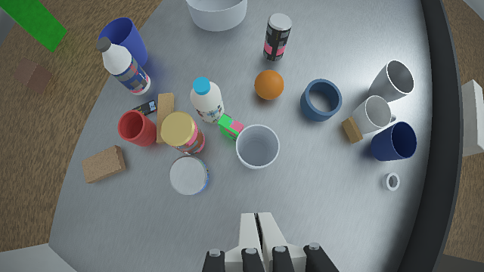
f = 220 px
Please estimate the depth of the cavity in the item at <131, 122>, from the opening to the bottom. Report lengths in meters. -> About 0.070 m.
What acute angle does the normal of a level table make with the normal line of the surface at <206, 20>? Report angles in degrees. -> About 87 deg.
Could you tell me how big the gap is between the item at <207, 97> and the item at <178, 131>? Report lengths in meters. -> About 0.021 m.
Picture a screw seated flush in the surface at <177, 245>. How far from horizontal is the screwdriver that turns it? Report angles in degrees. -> About 90 deg.
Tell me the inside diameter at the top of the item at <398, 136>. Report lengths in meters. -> About 0.083 m.
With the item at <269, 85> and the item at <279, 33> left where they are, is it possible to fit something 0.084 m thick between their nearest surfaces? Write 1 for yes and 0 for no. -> 0
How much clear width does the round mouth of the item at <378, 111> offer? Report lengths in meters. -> About 0.073 m.
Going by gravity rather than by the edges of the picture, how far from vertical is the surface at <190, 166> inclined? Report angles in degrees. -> About 90 deg.
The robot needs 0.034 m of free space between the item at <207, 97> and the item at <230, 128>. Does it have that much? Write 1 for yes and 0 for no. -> 0
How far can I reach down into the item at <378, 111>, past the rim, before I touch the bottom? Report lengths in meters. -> About 0.087 m.
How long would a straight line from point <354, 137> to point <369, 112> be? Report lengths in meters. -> About 0.093 m.
